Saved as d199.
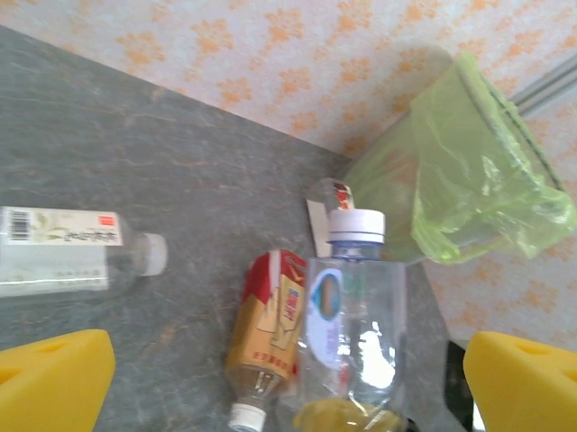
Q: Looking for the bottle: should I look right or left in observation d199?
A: left
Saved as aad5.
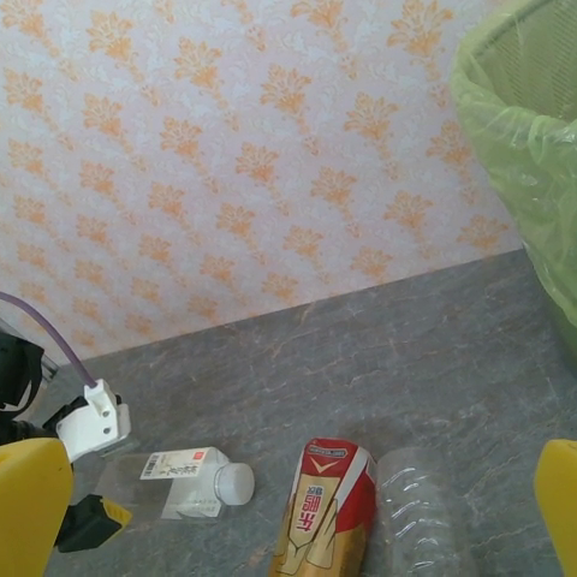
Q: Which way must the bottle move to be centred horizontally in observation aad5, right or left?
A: left
